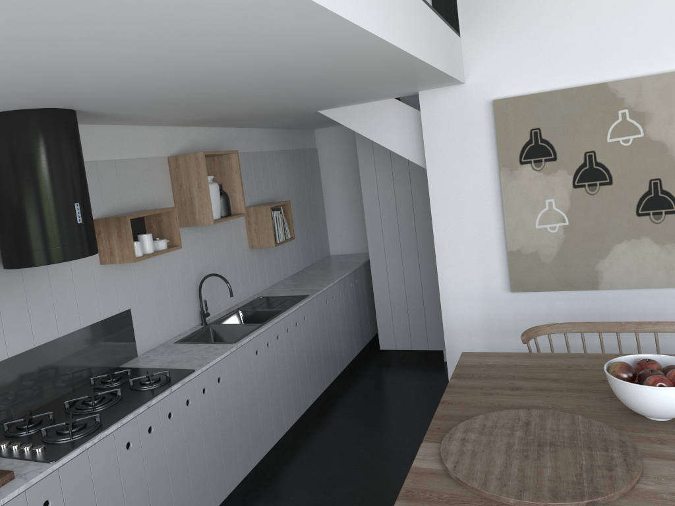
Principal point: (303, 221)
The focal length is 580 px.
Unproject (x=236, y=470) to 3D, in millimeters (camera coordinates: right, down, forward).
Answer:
(-387, 1444, 3377)

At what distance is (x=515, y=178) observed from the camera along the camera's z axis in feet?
11.8

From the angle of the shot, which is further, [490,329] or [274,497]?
[490,329]

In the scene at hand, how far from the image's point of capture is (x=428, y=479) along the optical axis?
5.92ft

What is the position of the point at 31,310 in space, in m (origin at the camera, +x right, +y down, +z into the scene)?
(-1.34, 0.44, 2.86)

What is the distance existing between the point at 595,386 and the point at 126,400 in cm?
207

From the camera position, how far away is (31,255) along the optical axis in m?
2.53

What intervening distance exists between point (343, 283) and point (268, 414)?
1.68 metres

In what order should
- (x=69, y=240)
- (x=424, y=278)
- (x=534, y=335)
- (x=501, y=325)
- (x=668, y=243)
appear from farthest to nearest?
(x=424, y=278)
(x=501, y=325)
(x=668, y=243)
(x=534, y=335)
(x=69, y=240)

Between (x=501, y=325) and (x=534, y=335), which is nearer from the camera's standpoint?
(x=534, y=335)

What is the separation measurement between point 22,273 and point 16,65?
1444mm

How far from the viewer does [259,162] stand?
202 inches

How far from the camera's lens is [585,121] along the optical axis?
3.41 m

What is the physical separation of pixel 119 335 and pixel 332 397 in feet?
6.73

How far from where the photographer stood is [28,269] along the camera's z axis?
2857 millimetres

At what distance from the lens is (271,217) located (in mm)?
4730

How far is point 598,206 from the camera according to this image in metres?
3.44

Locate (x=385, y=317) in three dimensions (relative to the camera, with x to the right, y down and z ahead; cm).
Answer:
(76, 89, 542)

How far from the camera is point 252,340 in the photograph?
3664 mm

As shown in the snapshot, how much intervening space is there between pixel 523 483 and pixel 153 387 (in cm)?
186

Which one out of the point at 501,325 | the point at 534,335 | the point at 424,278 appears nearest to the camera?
the point at 534,335

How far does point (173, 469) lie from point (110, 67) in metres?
1.98
